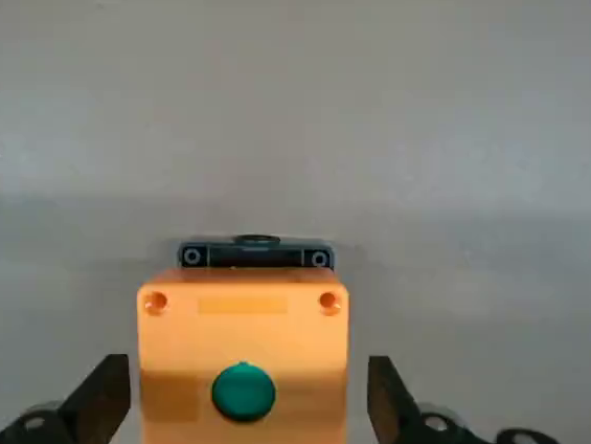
What's the actual width across the green button near 244,391? A rough figure will do. Reply in plain English. -> The estimated width of the green button near 244,391 is 21 mm.
Depth to the orange button box near 242,319, please. A rough figure will do. Reply in plain English. -> The estimated depth of the orange button box near 242,319 from the camera is 131 mm.
Give the depth of the small black block near 255,257 relative to the camera. A rough figure will do. Reply in plain English. -> In this image, the depth of the small black block near 255,257 is roughly 180 mm.
